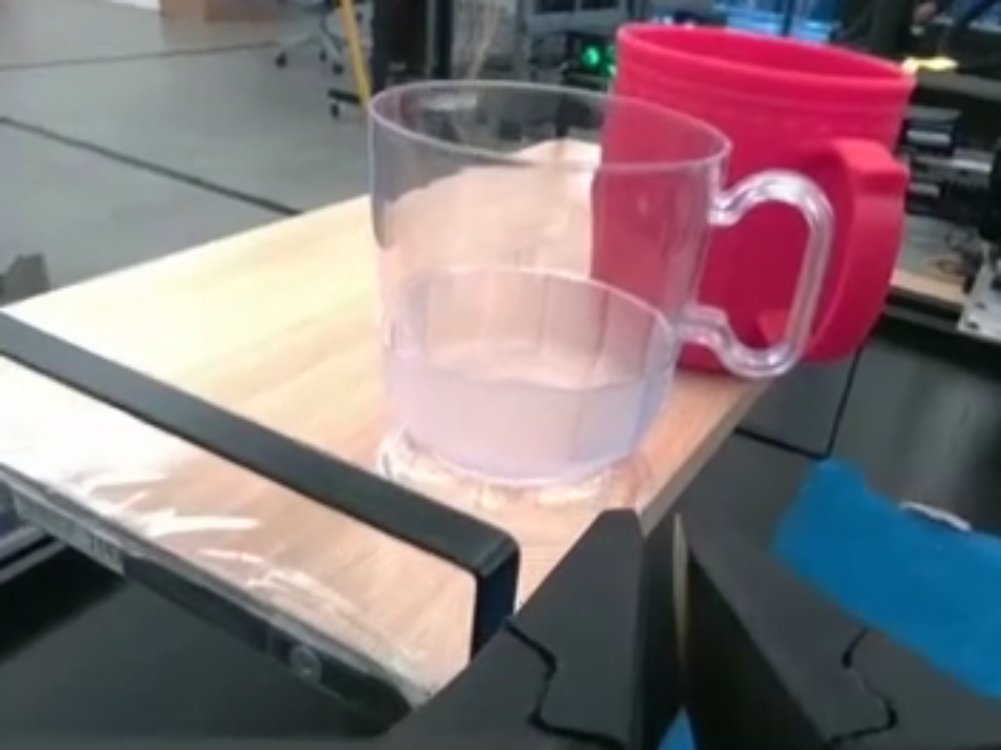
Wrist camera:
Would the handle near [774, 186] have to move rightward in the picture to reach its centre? no
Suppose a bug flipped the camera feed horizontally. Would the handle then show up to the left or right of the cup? left
